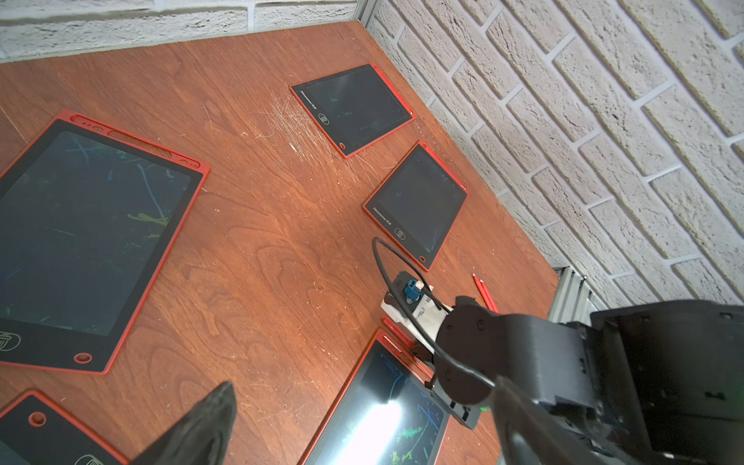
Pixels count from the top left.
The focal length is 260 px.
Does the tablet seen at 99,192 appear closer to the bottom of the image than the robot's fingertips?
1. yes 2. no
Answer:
2
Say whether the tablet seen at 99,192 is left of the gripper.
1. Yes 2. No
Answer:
1
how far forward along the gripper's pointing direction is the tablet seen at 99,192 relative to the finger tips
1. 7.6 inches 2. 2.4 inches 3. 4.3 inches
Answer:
1
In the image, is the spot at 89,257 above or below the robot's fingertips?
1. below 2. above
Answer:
2
